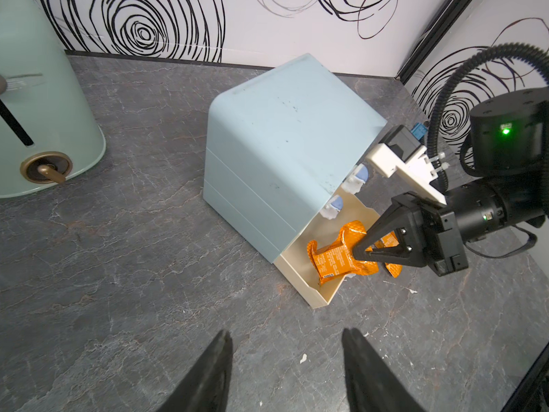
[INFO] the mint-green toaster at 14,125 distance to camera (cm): 21.0
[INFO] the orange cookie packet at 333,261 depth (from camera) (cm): 28.3
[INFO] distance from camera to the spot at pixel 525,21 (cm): 51.0
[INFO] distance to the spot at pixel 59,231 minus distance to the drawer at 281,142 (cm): 6.7
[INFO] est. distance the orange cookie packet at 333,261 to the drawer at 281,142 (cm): 15.6
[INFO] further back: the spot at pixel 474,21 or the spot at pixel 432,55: spot at pixel 432,55
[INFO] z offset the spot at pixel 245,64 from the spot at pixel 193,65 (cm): 7.5
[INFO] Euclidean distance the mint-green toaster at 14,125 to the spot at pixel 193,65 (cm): 32.9
